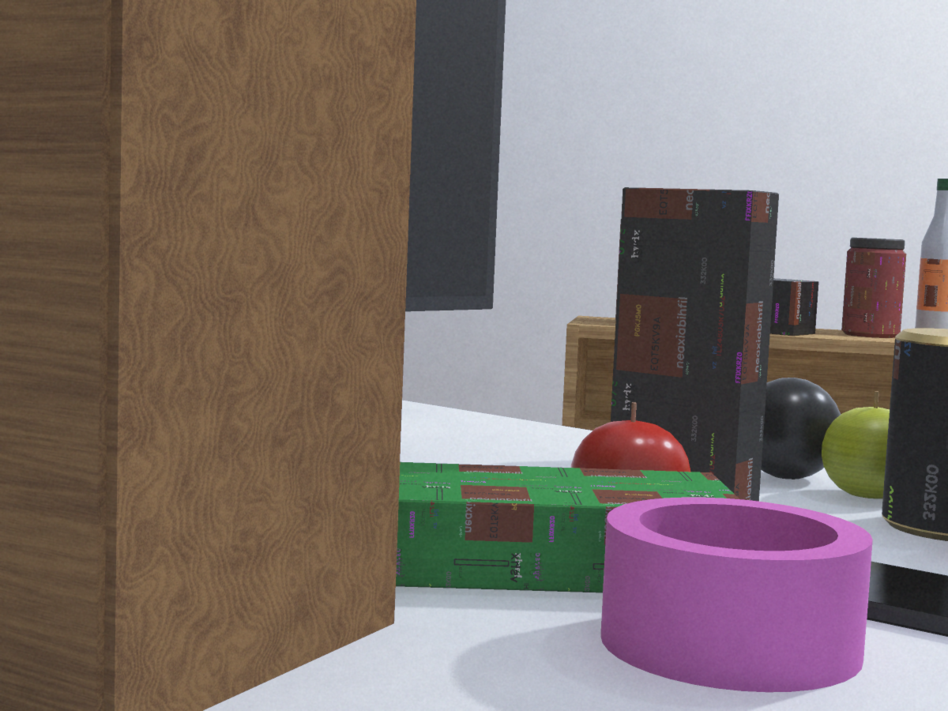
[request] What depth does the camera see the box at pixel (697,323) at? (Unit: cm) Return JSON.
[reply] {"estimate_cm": 74.2}
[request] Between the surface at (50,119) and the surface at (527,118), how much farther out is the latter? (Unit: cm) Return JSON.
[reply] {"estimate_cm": 284.6}
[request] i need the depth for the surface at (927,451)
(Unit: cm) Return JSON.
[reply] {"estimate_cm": 69.9}
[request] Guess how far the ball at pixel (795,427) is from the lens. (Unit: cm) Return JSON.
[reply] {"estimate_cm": 82.2}
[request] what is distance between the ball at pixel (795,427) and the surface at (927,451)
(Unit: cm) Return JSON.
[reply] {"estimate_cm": 13.0}
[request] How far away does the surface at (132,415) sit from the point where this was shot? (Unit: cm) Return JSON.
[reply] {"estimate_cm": 38.3}
